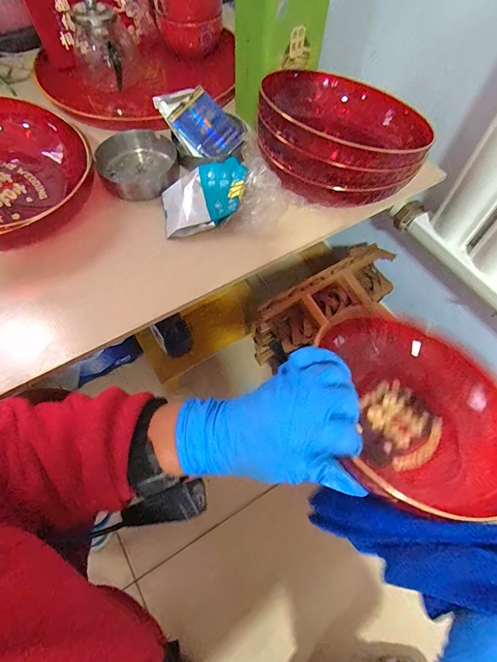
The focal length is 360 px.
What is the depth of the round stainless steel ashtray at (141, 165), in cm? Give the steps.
Edges: (94, 164), (178, 164)
Real size ≈ 10.7 cm
Size in the image = 178 − 94 = 84 px
Distance from the camera = focal length × real size / size in the image = 360 × 10.7 / 84 = 45.9 cm
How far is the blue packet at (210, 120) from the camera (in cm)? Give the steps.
Edges: (179, 106), (235, 152)
Real size ≈ 9.1 cm
Size in the image = √((235 − 179)² + (152 − 106)²) = 72 px
Distance from the camera = focal length × real size / size in the image = 360 × 9.1 / 72 = 45.5 cm
